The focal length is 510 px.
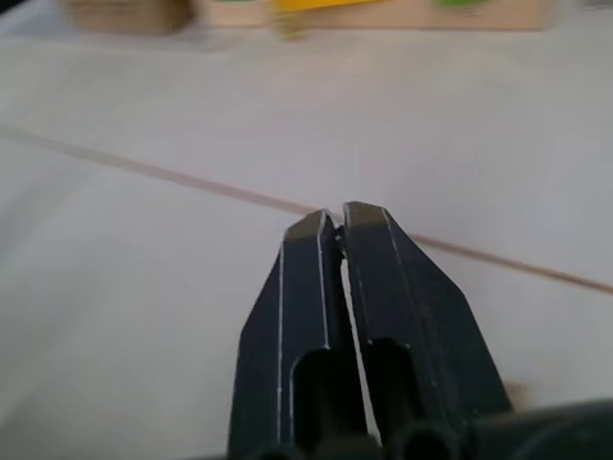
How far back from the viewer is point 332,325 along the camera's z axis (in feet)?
0.224

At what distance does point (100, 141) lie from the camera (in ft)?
1.147

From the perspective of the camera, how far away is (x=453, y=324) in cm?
6.8

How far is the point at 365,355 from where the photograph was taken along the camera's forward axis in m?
0.066

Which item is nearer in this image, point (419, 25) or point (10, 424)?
point (10, 424)

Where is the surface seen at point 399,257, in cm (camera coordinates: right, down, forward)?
(1.4, 0.4, 7.6)

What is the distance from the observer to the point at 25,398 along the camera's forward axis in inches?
8.50

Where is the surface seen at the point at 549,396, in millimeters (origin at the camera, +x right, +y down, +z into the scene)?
(80, 55, 171)

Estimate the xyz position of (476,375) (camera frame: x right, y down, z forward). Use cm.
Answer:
(2.1, 1.8, 6.3)

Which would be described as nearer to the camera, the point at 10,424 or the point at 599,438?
the point at 599,438

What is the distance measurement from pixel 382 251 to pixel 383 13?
12.83 inches

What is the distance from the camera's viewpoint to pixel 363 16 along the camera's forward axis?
14.40 inches

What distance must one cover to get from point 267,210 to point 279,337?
194 mm

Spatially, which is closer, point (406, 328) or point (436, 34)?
point (406, 328)

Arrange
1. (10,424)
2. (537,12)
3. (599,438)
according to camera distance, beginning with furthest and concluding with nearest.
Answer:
(537,12) → (10,424) → (599,438)

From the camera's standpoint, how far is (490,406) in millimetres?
62

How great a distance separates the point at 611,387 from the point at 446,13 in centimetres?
26.4

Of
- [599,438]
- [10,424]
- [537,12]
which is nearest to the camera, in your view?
[599,438]

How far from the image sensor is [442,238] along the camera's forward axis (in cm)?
22.4

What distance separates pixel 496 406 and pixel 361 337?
0.018 m

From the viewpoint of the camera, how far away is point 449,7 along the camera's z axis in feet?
1.105

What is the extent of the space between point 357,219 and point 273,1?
343 mm

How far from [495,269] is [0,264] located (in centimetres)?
26.3
